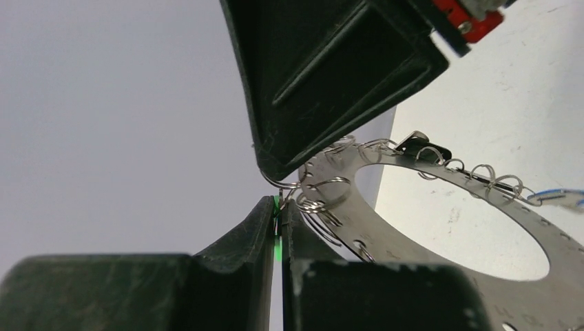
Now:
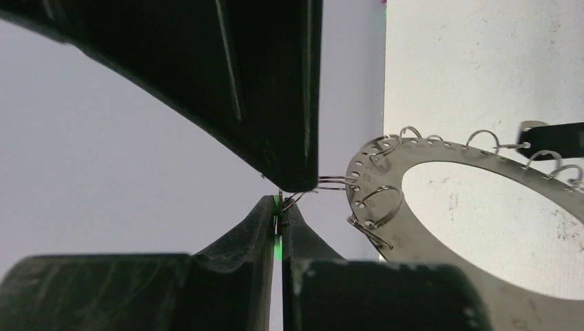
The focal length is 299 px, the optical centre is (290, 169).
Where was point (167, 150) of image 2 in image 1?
[171, 115]
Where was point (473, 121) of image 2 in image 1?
[490, 141]
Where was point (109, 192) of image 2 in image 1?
[105, 149]
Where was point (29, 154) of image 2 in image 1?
[24, 96]
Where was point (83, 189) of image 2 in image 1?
[78, 142]
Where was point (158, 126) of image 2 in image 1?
[166, 89]
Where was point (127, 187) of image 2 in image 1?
[125, 147]
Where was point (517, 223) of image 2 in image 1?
[518, 247]
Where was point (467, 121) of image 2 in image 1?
[485, 140]
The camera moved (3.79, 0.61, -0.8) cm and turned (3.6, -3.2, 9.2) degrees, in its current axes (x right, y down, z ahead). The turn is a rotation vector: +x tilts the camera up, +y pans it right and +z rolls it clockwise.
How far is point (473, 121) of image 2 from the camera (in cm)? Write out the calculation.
Same point in image 1: (490, 141)
Lens distortion: small
Without the rotation = (490, 141) rotated by (-3.6, 3.2, -9.2) degrees = (508, 125)
Parallax in x = 508 - 473 = 35 px
Pixels from centre = 508 - 290 = 218 px
Depth = (focal length * move right - pixels from centre * move ahead) / parallax = (299 * 3.79 - 218 * (-0.8)) / 35 = (1133.21 - (-174.4)) / 35 = 1307.61 / 35 = 37.4 cm
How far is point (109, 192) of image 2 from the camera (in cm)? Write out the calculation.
Same point in image 1: (105, 149)
Lens distortion: small
Without the rotation = (105, 149) rotated by (-3.6, 3.2, -9.2) degrees = (128, 196)
Parallax in x = 128 - 109 = 19 px
Pixels from centre = 128 - 290 = -162 px
Depth = (focal length * move right - pixels from centre * move ahead) / parallax = (299 * 3.79 - (-162) * (-0.8)) / 19 = (1133.21 - 129.6) / 19 = 1003.61 / 19 = 52.8 cm
